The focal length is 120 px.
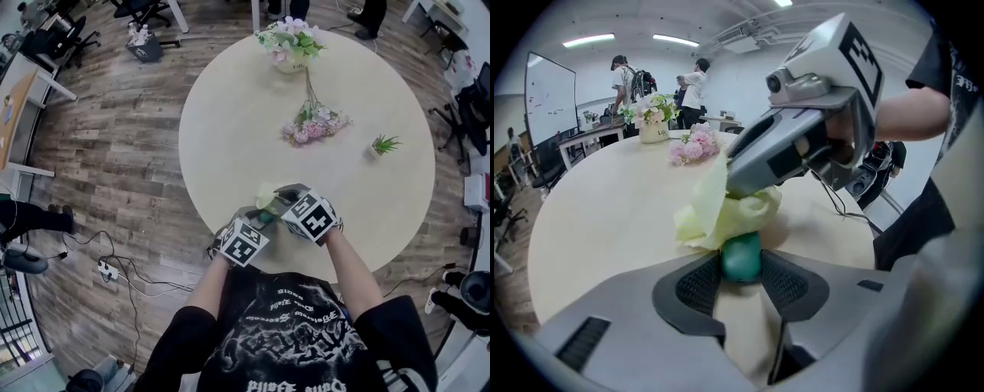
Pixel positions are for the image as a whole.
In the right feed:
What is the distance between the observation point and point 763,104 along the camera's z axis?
8.411 ft

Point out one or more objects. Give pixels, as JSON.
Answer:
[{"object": "cloth", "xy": [711, 217]}]

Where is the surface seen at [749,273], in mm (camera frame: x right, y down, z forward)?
(9, 68, 88)

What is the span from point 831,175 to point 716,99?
500.0 centimetres

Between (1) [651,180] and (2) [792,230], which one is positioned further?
(1) [651,180]

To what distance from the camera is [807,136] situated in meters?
0.068

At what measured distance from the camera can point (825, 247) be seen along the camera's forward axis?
5.44 inches

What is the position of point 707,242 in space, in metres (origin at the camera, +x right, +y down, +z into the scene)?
(-0.027, 0.043, 0.096)

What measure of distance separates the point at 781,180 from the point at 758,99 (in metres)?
3.630

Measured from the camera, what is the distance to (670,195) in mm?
170

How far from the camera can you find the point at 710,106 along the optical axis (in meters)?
3.880

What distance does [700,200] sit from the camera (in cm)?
8.9

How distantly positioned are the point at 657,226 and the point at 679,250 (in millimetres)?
44

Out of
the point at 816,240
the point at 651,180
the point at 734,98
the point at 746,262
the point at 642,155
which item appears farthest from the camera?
the point at 734,98

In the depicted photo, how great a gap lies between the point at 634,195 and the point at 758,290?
8.67 inches

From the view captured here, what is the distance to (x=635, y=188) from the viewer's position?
165 millimetres

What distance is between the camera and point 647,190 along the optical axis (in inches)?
6.55

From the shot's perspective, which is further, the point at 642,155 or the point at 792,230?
the point at 642,155
